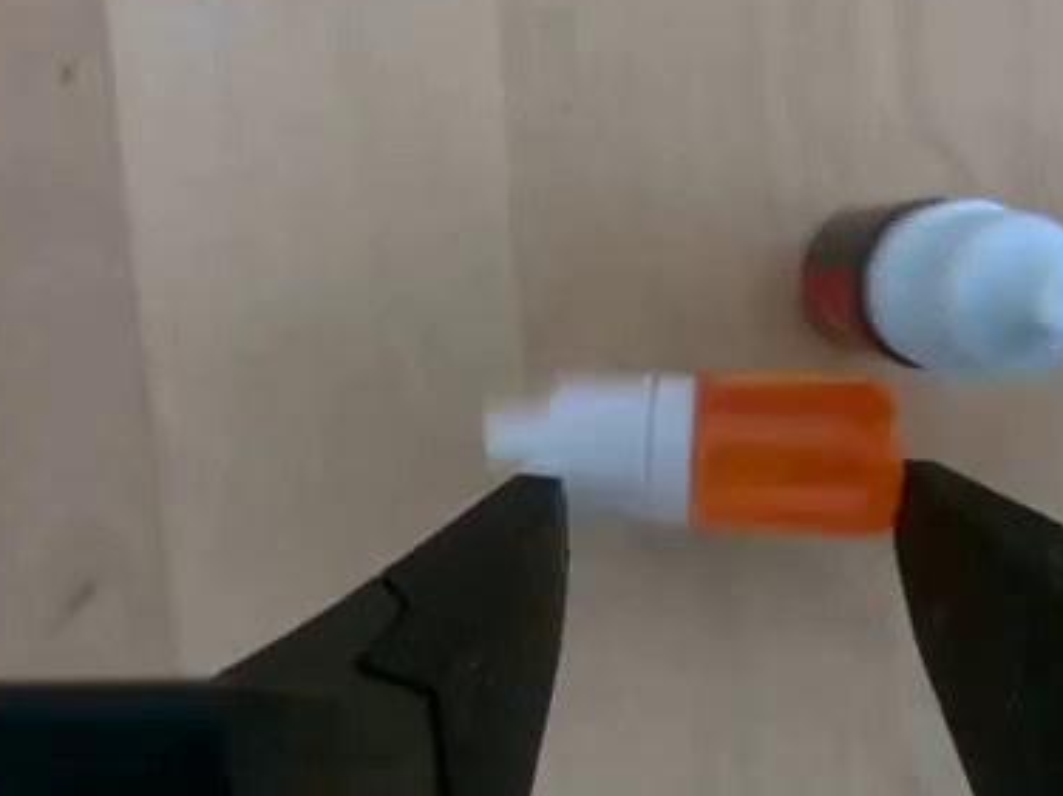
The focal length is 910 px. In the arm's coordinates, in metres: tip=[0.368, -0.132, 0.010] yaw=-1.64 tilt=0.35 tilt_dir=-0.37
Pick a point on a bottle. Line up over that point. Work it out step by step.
Bottle: pixel (732, 448)
Going straight down, the gripper lands at: (735, 495)
Gap right in the picture ≈ -0.004 m
Gap up in the picture ≈ 0.008 m
Picture right, in the arm's axes = (cos(yaw), sin(yaw)) = (cos(-1.64), sin(-1.64)) = (-0.069, -0.998)
Picture up, in the arm's axes = (-sin(yaw), cos(yaw)) = (0.998, -0.069)
Move = gap right × picture right + gap up × picture up = -0.004 × (-0.069, -0.998) + 0.008 × (0.998, -0.069) = (0.008, 0.003) m
Goal = tip + move = (0.368, -0.132) + (0.008, 0.003) = (0.376, -0.129) m
Distance to move = √(0.008² + 0.003²) = 0.009 m
Lined up to begin with (within 0.02 m)? 0.009 < 0.02, so yes
